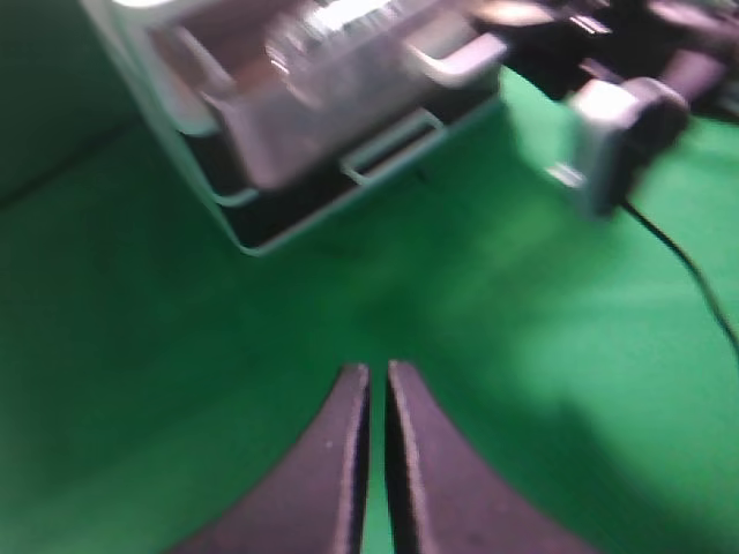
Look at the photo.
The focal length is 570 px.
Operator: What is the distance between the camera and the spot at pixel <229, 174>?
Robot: 45.7 centimetres.
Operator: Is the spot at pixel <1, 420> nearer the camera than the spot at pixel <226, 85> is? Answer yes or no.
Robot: No.
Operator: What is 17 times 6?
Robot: 17 times 6 is 102.
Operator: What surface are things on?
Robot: They are on a plain green surface.
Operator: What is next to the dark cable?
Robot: The dark cable is next to a blurry white and dark object that it seems to lead from.
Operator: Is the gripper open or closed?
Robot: Nearly closed
